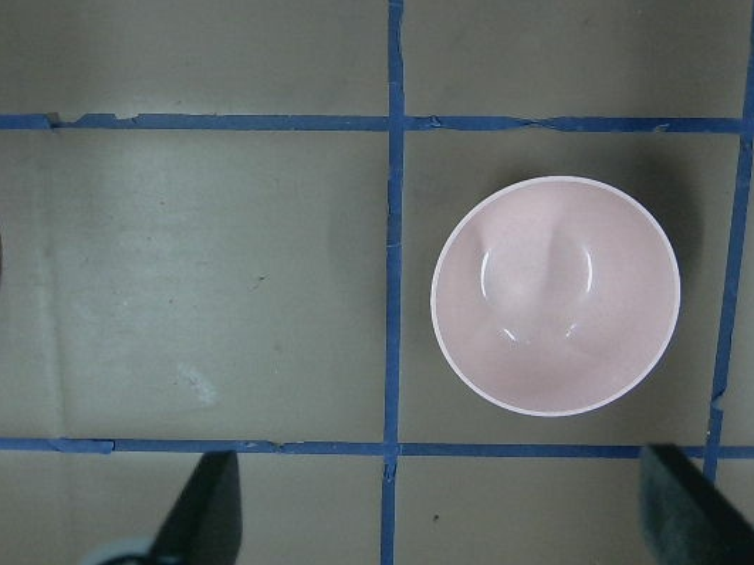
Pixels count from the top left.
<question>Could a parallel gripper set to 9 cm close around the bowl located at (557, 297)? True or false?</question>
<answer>False</answer>
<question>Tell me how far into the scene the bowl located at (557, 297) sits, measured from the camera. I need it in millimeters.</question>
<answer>Roughly 459 mm.</answer>
